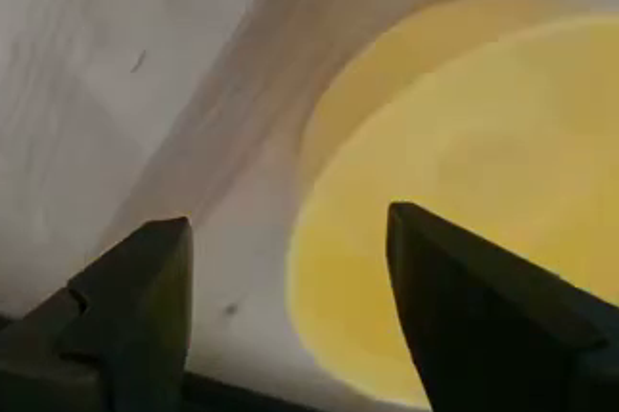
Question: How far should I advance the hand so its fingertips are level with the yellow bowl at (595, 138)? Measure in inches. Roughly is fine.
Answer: The yellow bowl at (595, 138): 3 inches.

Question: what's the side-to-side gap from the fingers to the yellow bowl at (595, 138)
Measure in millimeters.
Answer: Around 101 millimeters right.

